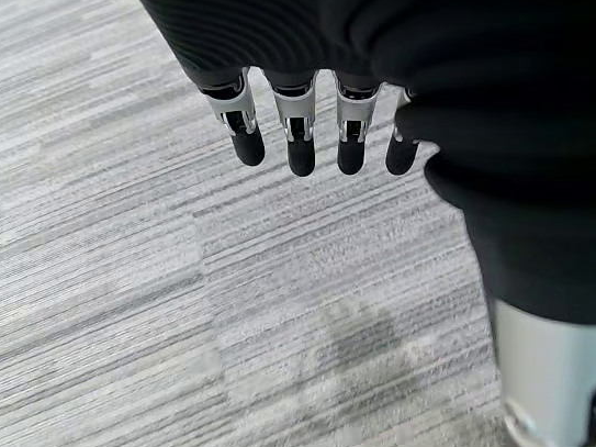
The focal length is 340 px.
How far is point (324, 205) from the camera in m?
0.459

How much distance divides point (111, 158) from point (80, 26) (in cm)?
44.4

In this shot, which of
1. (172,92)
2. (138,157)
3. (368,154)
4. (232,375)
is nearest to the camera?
(232,375)

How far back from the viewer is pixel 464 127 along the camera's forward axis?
61 mm

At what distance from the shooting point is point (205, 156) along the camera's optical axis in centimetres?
54.4

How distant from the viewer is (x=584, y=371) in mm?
66

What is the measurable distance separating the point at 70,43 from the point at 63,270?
565 mm

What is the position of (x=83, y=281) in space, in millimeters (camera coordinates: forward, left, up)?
(468, 283, -78)

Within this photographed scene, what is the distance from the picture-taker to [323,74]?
1.953 feet

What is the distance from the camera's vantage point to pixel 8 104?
707mm

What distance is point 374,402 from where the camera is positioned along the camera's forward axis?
329 millimetres

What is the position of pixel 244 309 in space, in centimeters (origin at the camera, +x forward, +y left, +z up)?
(40.7, 6.4, -10.2)

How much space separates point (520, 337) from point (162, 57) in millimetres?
779

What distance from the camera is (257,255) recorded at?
44.0 centimetres

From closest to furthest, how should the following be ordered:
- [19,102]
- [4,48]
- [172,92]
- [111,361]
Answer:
[111,361], [172,92], [19,102], [4,48]

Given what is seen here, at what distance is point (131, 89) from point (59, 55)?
241mm

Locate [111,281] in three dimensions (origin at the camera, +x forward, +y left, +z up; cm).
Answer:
(46.0, 24.3, -7.7)

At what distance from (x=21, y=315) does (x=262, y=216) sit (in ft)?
1.108

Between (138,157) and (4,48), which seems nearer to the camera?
(138,157)

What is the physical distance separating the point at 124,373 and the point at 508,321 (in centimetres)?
43.0

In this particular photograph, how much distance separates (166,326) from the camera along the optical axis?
414 mm

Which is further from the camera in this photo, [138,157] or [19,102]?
[19,102]

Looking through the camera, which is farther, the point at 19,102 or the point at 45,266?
the point at 19,102
